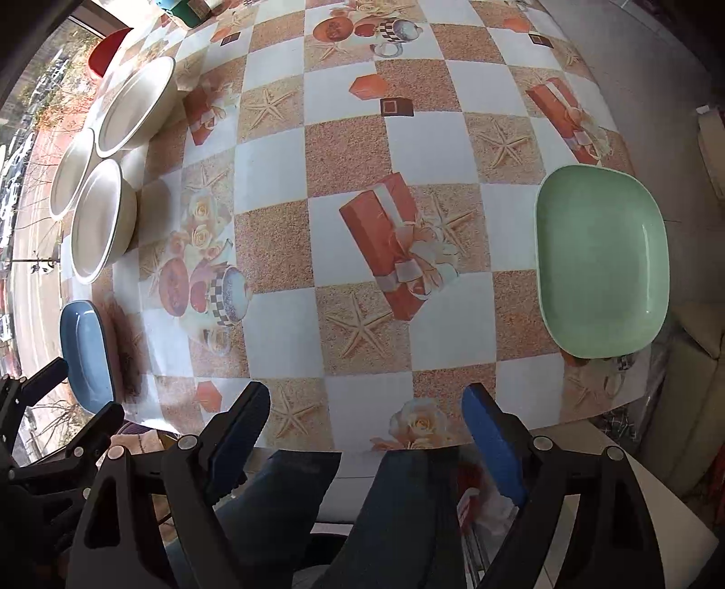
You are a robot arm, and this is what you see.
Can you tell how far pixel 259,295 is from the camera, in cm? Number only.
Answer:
19.4
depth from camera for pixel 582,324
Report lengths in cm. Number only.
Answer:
16.6
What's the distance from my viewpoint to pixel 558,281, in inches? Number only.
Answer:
6.6
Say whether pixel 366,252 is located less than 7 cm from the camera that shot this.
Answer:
No.
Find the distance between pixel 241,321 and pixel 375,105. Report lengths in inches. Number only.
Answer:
7.7
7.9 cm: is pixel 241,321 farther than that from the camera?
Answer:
Yes.
